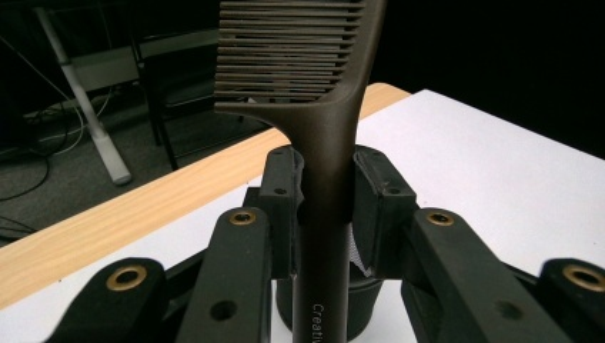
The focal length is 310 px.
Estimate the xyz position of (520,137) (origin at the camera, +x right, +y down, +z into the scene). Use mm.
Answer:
(330, -51, 466)

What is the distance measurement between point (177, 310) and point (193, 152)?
142.2cm

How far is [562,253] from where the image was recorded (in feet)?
1.015

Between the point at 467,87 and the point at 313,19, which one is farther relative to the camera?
the point at 467,87

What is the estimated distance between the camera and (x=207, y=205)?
0.345 metres

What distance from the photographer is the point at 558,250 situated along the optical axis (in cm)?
31.2

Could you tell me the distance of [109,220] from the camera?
0.348 meters

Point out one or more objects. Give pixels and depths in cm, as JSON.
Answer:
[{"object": "handle", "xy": [324, 215], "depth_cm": 10.1}, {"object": "cup", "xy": [361, 303], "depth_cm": 20.1}, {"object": "teeth", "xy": [293, 49], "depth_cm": 9.7}]

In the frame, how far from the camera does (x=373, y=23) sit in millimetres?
96

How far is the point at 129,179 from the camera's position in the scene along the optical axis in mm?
1281

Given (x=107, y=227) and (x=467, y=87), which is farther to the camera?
(x=467, y=87)

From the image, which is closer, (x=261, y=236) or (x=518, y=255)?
(x=261, y=236)

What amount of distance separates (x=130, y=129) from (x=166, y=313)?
5.735 feet

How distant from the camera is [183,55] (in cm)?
120.7

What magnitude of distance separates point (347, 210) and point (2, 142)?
1740 millimetres

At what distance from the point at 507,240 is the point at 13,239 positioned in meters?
1.422

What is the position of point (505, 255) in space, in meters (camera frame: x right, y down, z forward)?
(0.202, 0.083, 0.306)

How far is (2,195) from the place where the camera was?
1.208 meters
